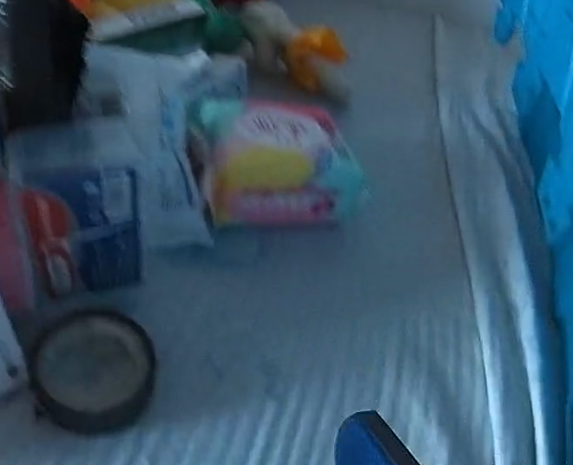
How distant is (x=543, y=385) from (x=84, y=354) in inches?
8.49

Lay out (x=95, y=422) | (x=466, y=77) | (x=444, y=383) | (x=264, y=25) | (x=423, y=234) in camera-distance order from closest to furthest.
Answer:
(x=95, y=422)
(x=444, y=383)
(x=423, y=234)
(x=264, y=25)
(x=466, y=77)

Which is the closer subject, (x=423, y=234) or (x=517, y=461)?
(x=517, y=461)

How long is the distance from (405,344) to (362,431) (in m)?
0.154

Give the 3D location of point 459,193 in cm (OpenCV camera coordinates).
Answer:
(11.4, -2.5, 33.5)

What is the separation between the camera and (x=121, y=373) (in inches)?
8.02

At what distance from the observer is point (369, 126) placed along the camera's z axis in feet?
1.237

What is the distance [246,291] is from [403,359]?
82mm

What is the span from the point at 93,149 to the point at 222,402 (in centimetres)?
11.4

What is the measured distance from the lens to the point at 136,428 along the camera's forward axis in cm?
19.5

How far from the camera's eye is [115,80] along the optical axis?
22.1 centimetres

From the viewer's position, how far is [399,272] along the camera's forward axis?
0.281m

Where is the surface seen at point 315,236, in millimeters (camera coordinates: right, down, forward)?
(16, 2, 289)

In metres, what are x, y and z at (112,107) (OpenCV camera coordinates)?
(-0.074, -0.056, 0.221)

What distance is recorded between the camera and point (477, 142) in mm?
380

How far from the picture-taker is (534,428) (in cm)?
22.1

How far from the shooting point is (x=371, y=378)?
0.763ft

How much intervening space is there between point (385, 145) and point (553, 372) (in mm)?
189

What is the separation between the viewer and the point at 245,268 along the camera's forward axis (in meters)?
0.263

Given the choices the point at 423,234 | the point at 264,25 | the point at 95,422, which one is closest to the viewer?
the point at 95,422

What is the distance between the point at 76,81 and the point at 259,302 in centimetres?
12.9

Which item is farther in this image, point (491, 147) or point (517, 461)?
point (491, 147)

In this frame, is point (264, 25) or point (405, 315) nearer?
point (405, 315)
